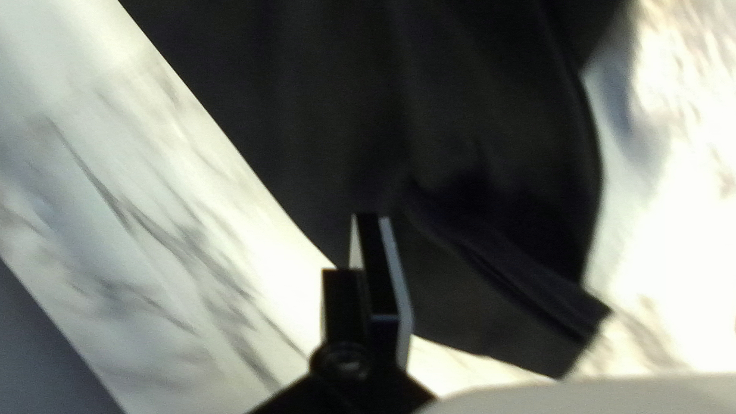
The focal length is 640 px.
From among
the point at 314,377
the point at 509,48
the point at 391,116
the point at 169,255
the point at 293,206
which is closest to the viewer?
the point at 314,377

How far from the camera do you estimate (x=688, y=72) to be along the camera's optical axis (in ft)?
0.602

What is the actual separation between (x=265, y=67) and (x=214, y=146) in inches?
2.25

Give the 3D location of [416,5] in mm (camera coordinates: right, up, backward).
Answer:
(14, 60, -200)

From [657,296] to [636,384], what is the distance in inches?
6.26

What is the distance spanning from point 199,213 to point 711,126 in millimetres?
214

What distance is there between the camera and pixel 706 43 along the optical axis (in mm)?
178

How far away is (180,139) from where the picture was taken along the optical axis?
0.285 m

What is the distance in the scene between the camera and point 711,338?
225mm

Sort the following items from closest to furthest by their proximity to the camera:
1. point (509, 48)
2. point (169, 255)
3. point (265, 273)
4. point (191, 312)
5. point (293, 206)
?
1. point (509, 48)
2. point (293, 206)
3. point (265, 273)
4. point (169, 255)
5. point (191, 312)

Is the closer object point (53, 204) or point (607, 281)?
point (607, 281)

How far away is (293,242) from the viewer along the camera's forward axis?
29.0 centimetres

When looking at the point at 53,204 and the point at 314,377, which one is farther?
the point at 53,204

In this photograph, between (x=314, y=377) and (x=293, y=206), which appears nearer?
(x=314, y=377)

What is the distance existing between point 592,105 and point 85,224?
0.926 ft

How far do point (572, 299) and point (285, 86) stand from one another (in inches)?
5.04

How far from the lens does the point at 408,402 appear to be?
0.295 ft

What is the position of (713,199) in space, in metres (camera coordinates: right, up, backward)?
(0.099, 0.002, -0.199)

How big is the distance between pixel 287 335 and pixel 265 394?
66 mm

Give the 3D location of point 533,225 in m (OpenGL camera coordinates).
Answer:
(0.056, -0.007, -0.227)

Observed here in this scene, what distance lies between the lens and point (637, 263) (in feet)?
0.725

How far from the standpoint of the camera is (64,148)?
1.070 feet

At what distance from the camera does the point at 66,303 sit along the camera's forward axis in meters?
0.427
